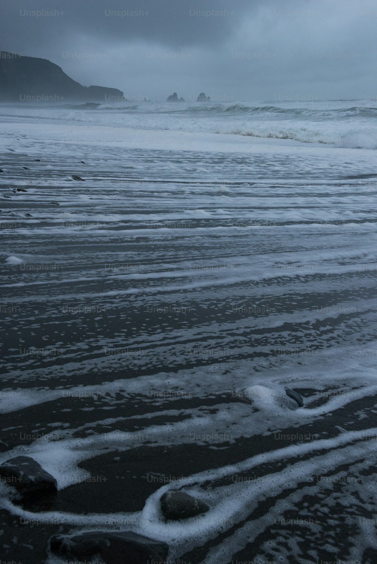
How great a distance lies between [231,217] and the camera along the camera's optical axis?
473 centimetres

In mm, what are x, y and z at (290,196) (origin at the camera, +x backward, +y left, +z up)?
(-6109, -1413, 1179)

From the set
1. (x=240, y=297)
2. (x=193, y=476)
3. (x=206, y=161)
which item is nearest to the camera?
(x=193, y=476)

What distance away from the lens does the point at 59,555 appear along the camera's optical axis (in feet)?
3.34

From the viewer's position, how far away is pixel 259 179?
24.6 feet

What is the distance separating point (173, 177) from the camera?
7047 millimetres

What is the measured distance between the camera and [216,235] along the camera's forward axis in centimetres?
403

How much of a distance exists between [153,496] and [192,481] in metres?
0.12

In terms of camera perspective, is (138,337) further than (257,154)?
No

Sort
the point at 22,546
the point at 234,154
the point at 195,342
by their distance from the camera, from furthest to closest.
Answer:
the point at 234,154
the point at 195,342
the point at 22,546

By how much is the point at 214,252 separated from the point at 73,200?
2240mm

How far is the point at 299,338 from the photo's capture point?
85.6 inches

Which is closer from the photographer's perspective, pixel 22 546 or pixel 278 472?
pixel 22 546

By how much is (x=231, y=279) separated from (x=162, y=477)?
1785mm

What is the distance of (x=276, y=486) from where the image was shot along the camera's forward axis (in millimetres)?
1281

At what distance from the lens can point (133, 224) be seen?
4188 mm

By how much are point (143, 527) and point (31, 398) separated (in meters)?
0.68

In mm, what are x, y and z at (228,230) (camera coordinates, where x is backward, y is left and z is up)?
(-4180, -379, 482)

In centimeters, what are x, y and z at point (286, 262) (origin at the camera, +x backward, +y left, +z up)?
(-335, -74, 15)

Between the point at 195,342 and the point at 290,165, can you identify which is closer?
the point at 195,342

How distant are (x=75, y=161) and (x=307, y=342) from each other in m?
6.93

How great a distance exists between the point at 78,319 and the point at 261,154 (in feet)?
34.5

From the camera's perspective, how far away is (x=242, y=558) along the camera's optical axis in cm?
106
